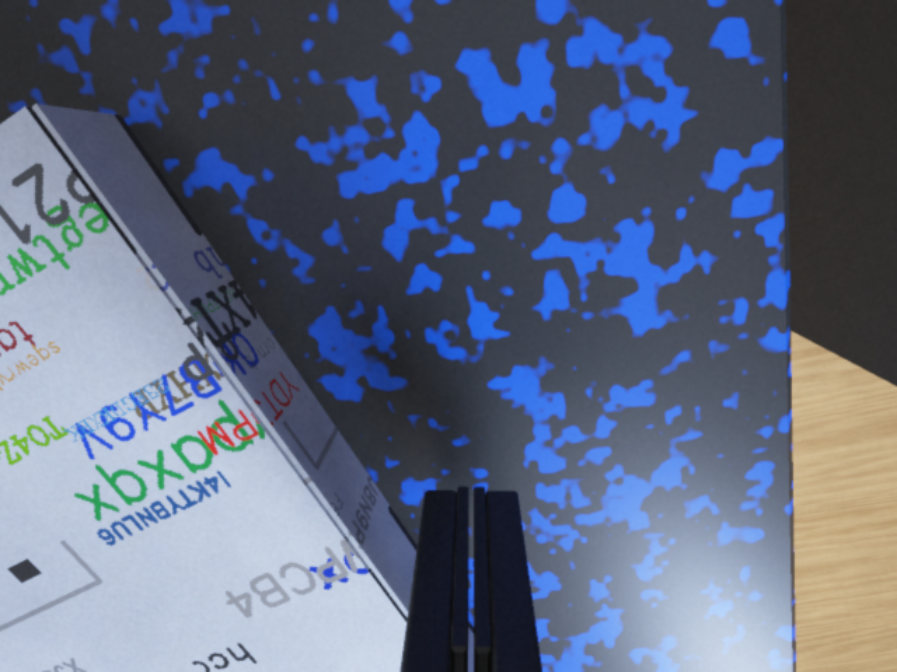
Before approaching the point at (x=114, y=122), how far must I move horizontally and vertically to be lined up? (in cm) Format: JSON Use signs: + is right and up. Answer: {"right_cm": -6.1, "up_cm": 7.6}
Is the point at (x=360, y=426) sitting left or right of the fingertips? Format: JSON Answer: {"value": "left"}
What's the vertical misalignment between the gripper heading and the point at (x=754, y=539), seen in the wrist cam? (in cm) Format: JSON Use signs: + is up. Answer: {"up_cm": -1.1}
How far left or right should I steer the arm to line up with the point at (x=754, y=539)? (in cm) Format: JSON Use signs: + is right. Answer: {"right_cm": 6.4}
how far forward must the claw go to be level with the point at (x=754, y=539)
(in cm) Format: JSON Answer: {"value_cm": 1.0}
